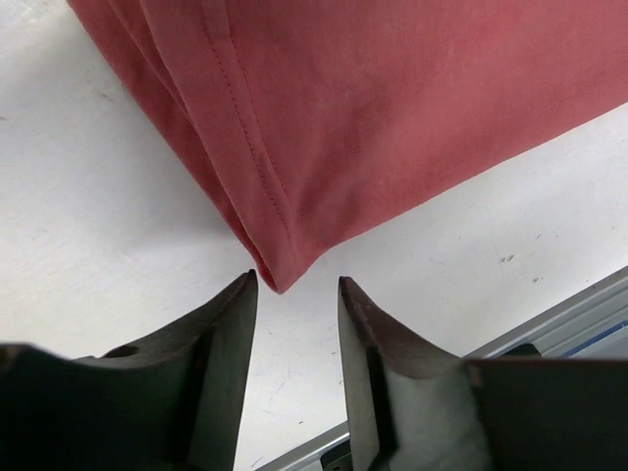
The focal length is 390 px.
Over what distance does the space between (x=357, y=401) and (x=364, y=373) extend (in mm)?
15

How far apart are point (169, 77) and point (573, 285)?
0.931 feet

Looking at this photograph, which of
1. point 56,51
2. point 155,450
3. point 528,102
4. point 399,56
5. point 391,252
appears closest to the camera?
point 155,450

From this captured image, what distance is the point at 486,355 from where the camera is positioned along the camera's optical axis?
11.57 inches

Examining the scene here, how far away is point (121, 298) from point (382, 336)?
13.0cm

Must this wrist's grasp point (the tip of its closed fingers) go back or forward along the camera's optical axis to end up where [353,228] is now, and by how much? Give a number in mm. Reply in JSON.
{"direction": "forward", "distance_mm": 23}

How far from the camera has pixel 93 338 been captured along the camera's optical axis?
179mm

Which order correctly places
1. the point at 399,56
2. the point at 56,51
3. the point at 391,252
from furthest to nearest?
the point at 391,252, the point at 399,56, the point at 56,51

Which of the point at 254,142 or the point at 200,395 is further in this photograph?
the point at 254,142

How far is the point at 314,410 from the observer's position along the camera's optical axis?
0.277 metres

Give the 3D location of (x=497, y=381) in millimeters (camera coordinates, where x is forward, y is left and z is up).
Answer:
(32, -16, -12)

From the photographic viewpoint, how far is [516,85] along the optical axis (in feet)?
0.500

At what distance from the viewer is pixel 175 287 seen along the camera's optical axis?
17.4 cm

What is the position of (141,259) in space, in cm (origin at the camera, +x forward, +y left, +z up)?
(16.0, 7.1, -0.9)

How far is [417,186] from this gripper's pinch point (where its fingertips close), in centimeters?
6.9

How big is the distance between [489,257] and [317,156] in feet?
0.437

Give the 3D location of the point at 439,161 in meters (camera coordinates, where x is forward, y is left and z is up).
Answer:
(0.164, -0.054, 0.033)

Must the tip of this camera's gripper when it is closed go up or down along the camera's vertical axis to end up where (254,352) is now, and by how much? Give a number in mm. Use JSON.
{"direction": "down", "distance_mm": 47}

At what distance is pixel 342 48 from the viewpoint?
124 mm

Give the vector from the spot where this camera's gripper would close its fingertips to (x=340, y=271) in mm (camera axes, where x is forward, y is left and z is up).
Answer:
(47, -20, 1)

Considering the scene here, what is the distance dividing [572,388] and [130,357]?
0.067 metres

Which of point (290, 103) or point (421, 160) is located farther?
point (421, 160)

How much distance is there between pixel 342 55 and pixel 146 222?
3.76 inches

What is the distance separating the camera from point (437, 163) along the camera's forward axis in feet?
0.539

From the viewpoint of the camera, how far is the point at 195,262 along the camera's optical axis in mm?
168

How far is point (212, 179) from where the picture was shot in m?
0.142

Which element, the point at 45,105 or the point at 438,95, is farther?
the point at 438,95
